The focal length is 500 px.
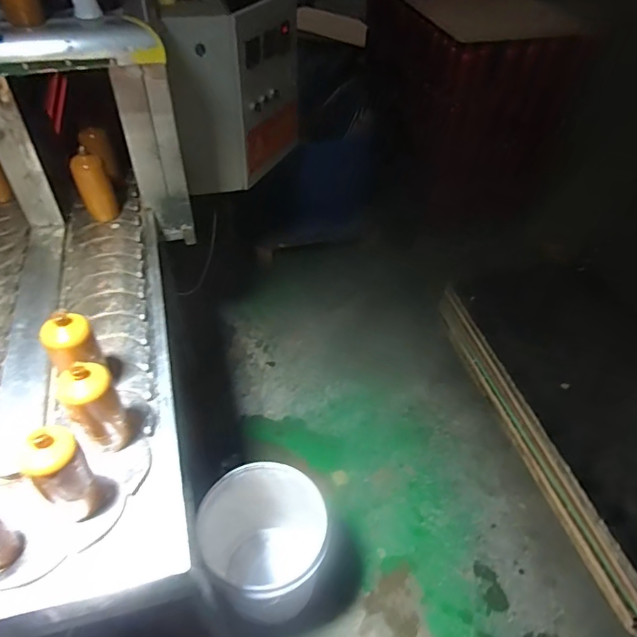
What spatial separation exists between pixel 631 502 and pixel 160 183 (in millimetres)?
1502

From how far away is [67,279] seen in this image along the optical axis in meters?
1.204

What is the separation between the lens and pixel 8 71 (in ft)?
3.656

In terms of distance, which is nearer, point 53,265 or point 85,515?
point 85,515

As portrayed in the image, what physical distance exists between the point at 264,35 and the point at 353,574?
1586 millimetres

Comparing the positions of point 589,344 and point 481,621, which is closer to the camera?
point 481,621

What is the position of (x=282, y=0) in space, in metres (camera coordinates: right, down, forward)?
(-0.103, -0.915, 1.542)

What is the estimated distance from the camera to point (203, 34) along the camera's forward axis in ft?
4.554

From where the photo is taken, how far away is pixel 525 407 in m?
1.496

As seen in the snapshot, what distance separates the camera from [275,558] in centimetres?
139.3

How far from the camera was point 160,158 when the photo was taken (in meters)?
1.337

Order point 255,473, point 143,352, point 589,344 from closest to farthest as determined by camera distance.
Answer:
point 143,352 < point 255,473 < point 589,344

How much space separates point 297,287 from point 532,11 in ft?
5.185

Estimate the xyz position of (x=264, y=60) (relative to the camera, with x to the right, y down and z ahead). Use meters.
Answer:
(-0.162, -0.773, 1.593)

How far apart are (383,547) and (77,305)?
3.473ft

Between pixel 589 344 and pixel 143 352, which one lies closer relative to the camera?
pixel 143 352

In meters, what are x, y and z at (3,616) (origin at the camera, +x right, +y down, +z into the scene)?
(-0.446, 0.424, 0.667)

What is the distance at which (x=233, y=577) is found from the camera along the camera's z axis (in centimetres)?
137.1

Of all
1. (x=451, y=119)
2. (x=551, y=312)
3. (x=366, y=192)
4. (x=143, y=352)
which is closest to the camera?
(x=143, y=352)

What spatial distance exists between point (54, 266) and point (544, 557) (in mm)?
1543

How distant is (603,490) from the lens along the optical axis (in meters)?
1.288

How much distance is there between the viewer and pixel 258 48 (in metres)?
1.536

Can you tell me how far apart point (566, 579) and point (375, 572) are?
0.539 meters
